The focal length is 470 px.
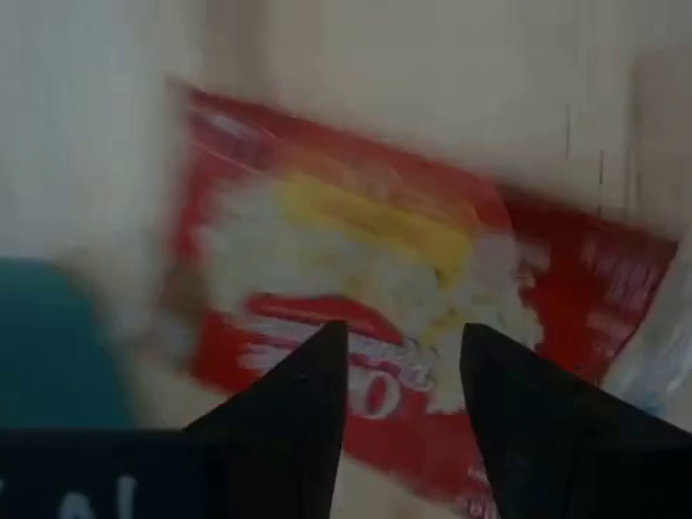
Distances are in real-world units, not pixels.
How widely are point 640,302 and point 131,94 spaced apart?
191 mm

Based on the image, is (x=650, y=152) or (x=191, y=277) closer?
(x=650, y=152)

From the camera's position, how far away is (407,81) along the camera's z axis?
145 mm

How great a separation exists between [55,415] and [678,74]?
0.751 feet

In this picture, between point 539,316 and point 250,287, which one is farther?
point 250,287

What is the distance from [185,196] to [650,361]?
16.5cm

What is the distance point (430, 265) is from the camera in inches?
5.75

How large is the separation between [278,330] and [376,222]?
54 millimetres

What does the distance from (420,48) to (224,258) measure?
10.0cm

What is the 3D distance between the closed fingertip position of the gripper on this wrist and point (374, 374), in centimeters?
5.3

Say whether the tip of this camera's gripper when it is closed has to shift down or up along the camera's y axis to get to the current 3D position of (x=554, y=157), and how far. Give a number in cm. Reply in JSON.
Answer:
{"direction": "up", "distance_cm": 4.9}

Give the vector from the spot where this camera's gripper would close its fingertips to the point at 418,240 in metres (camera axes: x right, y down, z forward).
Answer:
(0.007, -0.026, 0.038)

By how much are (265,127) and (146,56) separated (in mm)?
59

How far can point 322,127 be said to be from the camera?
6.11 inches

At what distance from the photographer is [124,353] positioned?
20.2cm

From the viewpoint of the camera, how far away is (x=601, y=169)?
127 mm

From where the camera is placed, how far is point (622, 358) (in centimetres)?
13.0

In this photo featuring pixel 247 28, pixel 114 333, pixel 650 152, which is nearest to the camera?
pixel 650 152

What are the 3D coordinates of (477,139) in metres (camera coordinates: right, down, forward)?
(0.040, -0.036, 0.139)

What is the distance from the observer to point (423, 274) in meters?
0.15

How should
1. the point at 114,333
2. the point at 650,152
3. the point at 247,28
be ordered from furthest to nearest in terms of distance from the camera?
the point at 114,333 > the point at 247,28 > the point at 650,152

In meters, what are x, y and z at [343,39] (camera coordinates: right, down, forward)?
(-0.001, -0.071, 0.150)

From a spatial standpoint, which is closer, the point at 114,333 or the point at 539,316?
the point at 539,316

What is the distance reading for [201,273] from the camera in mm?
181

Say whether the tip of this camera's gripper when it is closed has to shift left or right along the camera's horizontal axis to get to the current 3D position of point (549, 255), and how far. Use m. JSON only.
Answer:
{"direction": "right", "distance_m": 0.044}

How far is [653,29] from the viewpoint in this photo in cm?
11.9

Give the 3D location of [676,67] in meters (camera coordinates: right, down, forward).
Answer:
(0.087, -0.051, 0.118)
